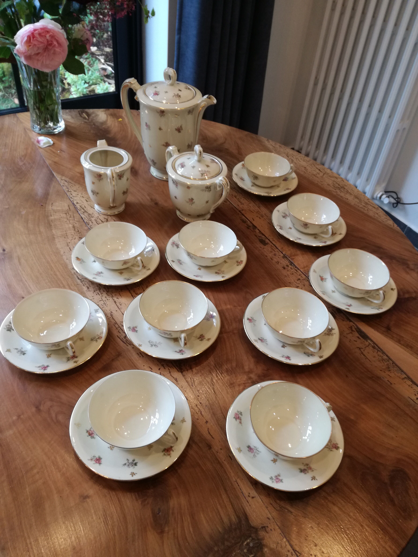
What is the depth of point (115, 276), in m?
0.747
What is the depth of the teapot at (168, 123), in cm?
90.9
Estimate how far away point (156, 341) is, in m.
0.648
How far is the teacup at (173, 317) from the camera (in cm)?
64.1
